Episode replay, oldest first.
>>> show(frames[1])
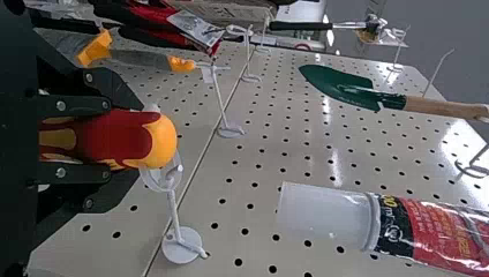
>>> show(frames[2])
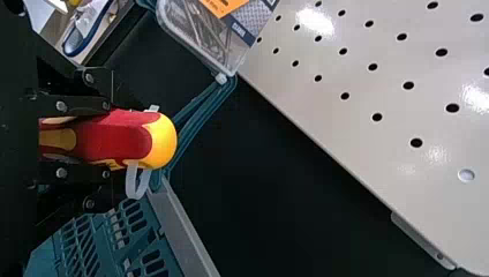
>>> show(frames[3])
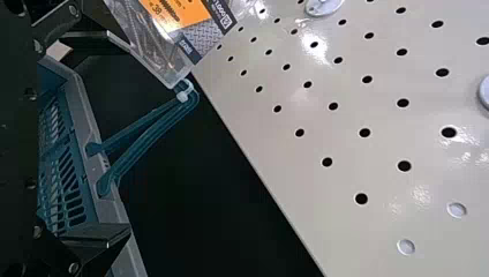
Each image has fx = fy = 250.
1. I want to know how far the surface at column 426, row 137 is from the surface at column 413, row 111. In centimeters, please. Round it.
Approximately 2 centimeters.
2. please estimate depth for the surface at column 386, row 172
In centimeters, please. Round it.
Approximately 14 centimeters.
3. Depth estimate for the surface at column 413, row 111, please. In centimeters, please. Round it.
Approximately 15 centimeters.
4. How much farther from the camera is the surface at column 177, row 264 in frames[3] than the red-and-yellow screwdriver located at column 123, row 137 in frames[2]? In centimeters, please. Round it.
8 centimeters.
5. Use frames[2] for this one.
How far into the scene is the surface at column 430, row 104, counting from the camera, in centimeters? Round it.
Approximately 16 centimeters.
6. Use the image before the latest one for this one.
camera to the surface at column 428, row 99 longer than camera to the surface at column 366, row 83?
No.
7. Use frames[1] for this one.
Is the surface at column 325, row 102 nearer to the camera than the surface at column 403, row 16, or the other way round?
The surface at column 325, row 102.
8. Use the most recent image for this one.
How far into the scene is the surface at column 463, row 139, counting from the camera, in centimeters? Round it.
Approximately 13 centimeters.
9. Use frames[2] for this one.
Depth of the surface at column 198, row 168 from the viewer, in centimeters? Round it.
Approximately 28 centimeters.
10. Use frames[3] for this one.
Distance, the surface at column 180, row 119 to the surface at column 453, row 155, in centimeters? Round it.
Approximately 23 centimeters.
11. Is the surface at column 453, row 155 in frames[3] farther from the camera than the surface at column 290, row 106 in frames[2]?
No.
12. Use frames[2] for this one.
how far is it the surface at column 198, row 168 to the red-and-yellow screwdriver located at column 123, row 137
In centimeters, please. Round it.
Approximately 17 centimeters.
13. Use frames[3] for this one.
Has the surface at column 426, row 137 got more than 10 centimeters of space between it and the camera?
Yes.
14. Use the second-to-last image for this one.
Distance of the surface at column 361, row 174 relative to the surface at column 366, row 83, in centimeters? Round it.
Approximately 7 centimeters.
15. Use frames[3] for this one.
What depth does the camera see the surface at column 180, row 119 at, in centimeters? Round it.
Approximately 27 centimeters.
